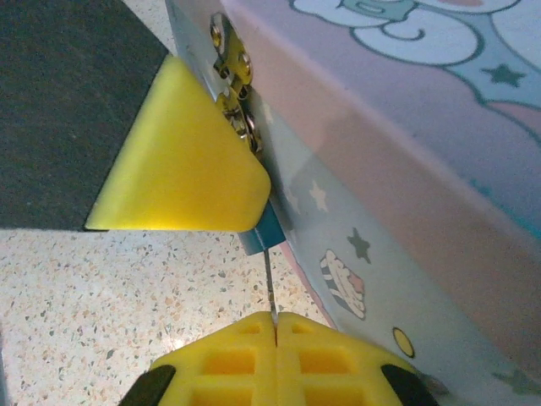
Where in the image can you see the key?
(270, 288)

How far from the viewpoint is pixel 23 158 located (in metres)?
0.054

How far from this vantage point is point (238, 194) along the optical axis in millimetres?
77

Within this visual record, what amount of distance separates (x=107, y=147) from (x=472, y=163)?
0.181 feet

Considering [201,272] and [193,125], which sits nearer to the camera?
[193,125]

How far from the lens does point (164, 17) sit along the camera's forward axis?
0.321 metres

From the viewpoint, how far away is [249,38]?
2.45 inches

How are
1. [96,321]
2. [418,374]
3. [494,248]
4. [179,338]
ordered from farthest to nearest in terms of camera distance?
[96,321]
[179,338]
[418,374]
[494,248]

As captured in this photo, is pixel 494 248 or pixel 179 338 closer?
pixel 494 248

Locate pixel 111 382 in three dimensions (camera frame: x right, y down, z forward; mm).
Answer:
(-81, 89, 165)

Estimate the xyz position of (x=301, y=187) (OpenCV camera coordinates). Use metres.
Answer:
(0.007, -0.004, 0.073)

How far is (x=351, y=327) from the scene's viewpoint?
0.083 metres

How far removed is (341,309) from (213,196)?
43mm

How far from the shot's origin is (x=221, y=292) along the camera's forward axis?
0.167m

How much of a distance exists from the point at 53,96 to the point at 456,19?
0.223ft

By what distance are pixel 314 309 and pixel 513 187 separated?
0.408 ft

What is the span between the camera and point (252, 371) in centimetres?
7.0

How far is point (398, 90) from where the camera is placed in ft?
0.140

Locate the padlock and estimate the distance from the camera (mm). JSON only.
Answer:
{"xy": [264, 229], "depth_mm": 86}
